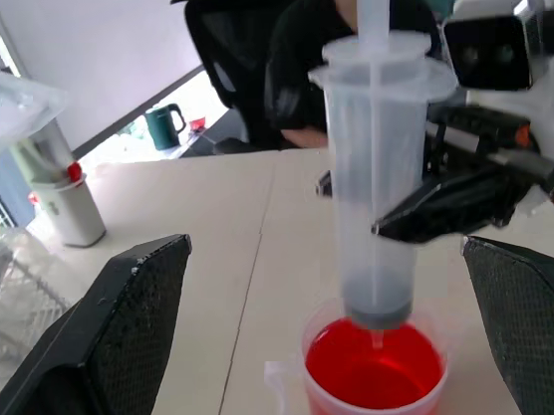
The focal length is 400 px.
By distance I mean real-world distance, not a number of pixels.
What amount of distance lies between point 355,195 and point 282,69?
833 millimetres

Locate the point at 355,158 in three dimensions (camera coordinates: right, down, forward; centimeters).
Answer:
(3.1, -1.9, 15.4)

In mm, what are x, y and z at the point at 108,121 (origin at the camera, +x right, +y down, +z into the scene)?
(-486, -247, 1153)

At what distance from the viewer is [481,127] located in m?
0.176

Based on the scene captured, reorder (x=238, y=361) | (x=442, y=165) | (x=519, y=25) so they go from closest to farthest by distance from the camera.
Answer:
(x=519, y=25) → (x=442, y=165) → (x=238, y=361)

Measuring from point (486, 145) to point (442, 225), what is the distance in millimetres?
48

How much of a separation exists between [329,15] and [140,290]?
3.080ft

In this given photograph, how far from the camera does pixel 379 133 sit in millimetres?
146

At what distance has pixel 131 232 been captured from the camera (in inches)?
22.28

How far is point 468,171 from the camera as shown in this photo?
0.168 m

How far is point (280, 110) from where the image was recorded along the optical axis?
96.1 centimetres

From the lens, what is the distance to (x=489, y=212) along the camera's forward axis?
6.56 inches

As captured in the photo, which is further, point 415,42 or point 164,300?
point 415,42

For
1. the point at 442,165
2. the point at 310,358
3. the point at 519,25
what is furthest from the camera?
the point at 310,358

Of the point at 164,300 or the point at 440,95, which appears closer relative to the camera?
the point at 164,300

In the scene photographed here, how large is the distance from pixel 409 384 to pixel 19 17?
3.499ft

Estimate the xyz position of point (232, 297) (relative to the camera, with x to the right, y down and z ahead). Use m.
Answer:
(-0.049, 0.099, 0.433)

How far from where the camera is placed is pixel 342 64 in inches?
5.52

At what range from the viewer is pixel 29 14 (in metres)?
0.918

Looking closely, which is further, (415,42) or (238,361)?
(238,361)

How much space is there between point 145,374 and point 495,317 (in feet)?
0.240

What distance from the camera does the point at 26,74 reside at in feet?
3.008

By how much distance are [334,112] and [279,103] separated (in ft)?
2.740
